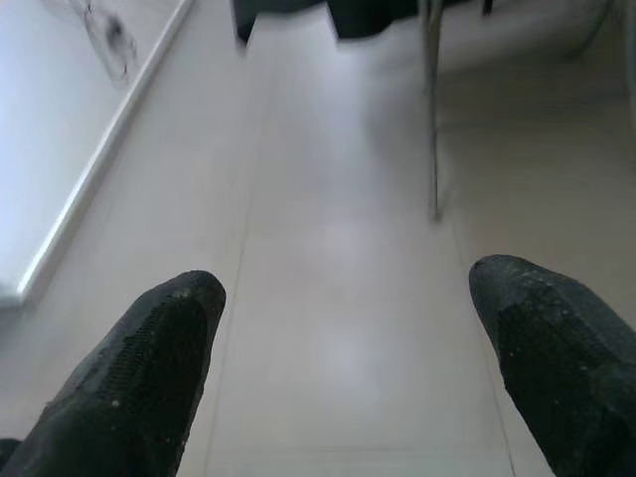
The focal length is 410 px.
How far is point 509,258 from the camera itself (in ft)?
0.301

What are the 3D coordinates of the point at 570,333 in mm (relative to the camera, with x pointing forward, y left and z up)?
(66, -40, -16)

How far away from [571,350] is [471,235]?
0.900 metres

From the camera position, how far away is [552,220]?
34.55 inches

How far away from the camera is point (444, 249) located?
91.3 cm

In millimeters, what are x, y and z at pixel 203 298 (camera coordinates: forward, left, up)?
(86, 26, -13)

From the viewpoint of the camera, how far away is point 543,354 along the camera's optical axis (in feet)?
0.230

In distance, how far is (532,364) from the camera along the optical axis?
0.074 m

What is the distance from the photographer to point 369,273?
0.934 m

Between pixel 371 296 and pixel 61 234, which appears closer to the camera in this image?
pixel 371 296

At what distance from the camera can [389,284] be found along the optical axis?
0.907 m

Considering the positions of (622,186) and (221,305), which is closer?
(221,305)

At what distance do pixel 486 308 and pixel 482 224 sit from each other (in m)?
0.895

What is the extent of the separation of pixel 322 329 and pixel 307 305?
0.071m

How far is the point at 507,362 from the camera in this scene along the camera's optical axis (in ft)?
0.270

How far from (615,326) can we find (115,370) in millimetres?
79

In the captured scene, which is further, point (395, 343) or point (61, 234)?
point (61, 234)

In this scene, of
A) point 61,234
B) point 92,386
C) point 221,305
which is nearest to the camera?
point 92,386

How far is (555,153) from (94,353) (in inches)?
43.90

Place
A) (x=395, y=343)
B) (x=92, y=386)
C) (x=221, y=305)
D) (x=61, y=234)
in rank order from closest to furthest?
(x=92, y=386) → (x=221, y=305) → (x=395, y=343) → (x=61, y=234)

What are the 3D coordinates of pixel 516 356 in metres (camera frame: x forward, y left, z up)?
(0.079, -0.038, -0.023)

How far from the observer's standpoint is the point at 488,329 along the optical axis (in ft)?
0.297

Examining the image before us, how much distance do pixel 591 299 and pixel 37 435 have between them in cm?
8.9
